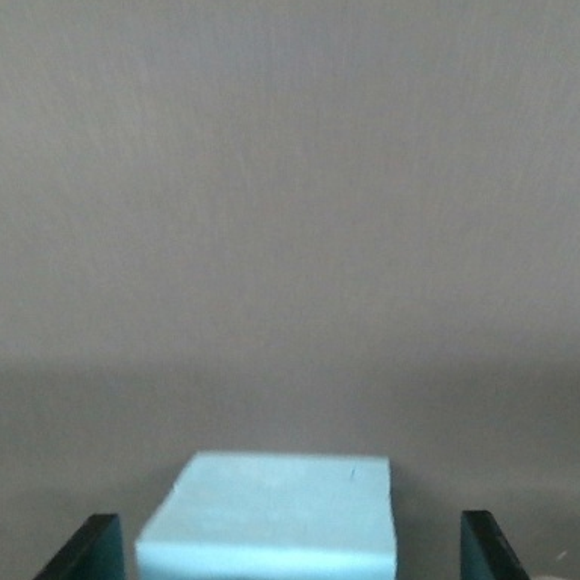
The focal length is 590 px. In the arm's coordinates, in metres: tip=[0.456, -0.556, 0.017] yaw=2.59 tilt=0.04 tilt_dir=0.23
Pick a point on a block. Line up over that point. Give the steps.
Block: pixel (268, 564)
Where the gripper would land: (294, 551)
Gap right in the picture ≈ -0.004 m
Gap up in the picture ≈ 0.012 m, ignoring height (the point only appears below the landing spot because of the viewpoint)
Picture right, in the arm's axes = (cos(yaw), sin(yaw)) = (cos(2.59), sin(2.59)) = (-0.852, 0.524)
Picture up, in the arm's axes = (-sin(yaw), cos(yaw)) = (-0.524, -0.852)
Move = gap right × picture right + gap up × picture up = -0.004 × (-0.852, 0.524) + 0.012 × (-0.524, -0.852) = (-0.003, -0.012) m
Goal = tip + move = (0.456, -0.556) + (-0.003, -0.012) = (0.453, -0.568) m
Length of the move = √((-0.003)² + (-0.012)²) = 0.012 m
Lined up before the move (within 0.02 m)? 0.012 < 0.02, so yes
